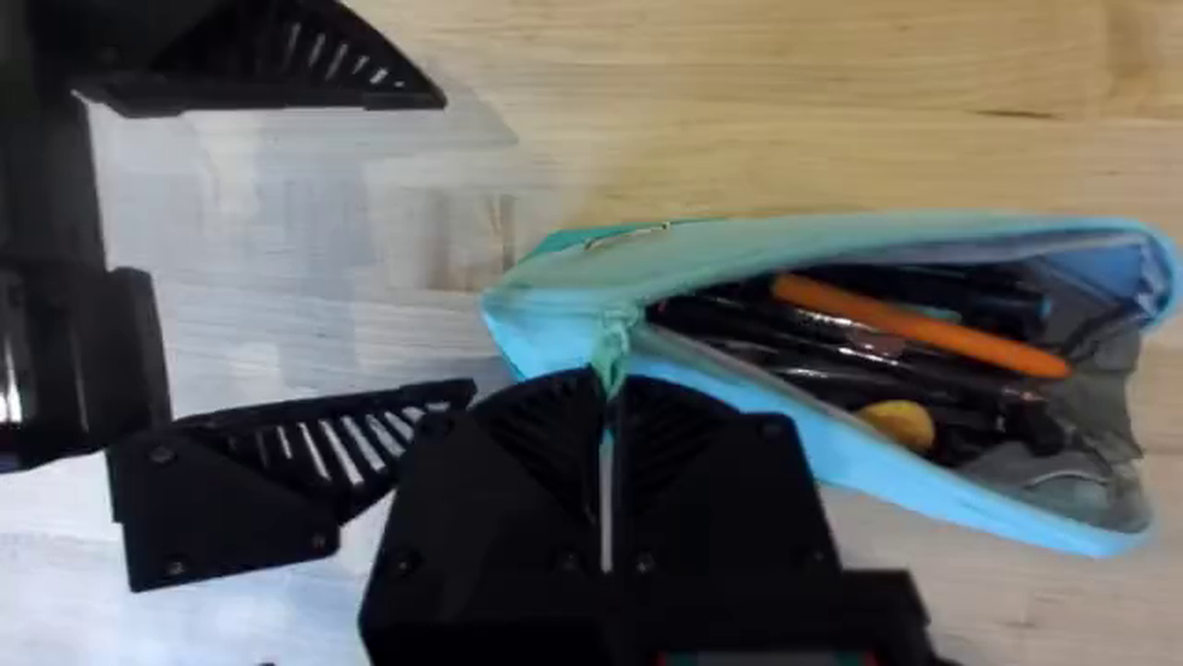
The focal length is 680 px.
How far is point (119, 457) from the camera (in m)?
0.175
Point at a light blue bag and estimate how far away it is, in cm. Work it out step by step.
Pixel: (564, 306)
Opposite edges: (485, 314), (1122, 389)
Size in pixels = sqrt((1122 - 485)**2 + (389 - 314)**2) = 641 px
Real size ~ 22.1 cm
Depth = focal length * real size / size in pixels = 680 * 22.1 / 641 = 23.4 cm
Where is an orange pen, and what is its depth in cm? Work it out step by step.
Pixel: (799, 289)
Opposite edges: (773, 283), (1070, 373)
Size in pixels = sqrt((1070 - 773)**2 + (373 - 283)**2) = 310 px
Real size ~ 11.3 cm
Depth = focal length * real size / size in pixels = 680 * 11.3 / 310 = 24.8 cm
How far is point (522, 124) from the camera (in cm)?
30.7
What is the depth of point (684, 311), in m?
0.254
